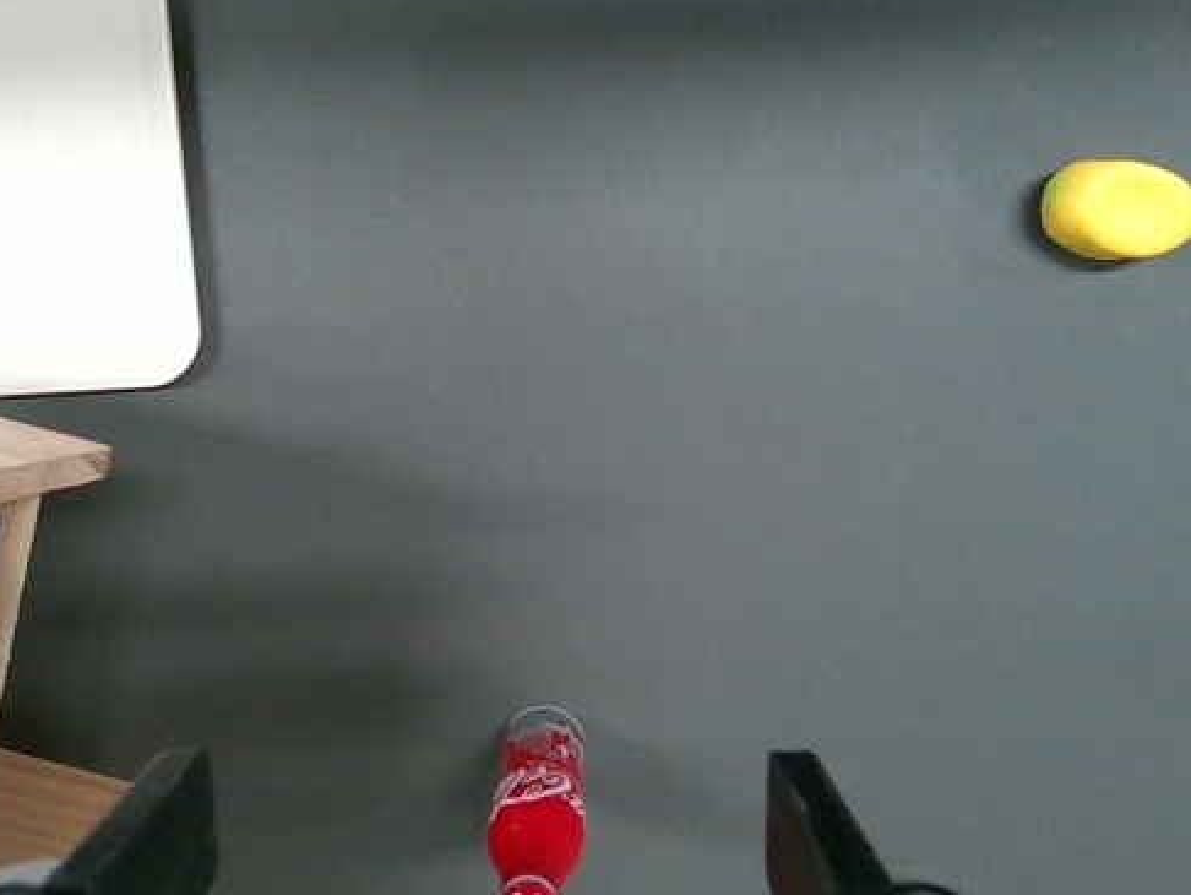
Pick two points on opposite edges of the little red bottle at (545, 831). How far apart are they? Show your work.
True span ≈ 5.2 cm
Opposite edges: (486, 831), (584, 831)
Apparent span = 584 - 486 = 98 px
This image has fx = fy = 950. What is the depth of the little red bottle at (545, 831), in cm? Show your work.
Distance from the camera = focal length · true span / apparent span = 950 · 5.2 / 98 = 50.4 cm
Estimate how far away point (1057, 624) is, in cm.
58.5
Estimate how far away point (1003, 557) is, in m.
0.581
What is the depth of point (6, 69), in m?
0.564
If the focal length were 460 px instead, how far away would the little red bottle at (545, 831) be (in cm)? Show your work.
Distance from the camera = focal length · true span / apparent span = 460 · 5.2 / 98 = 24.4 cm
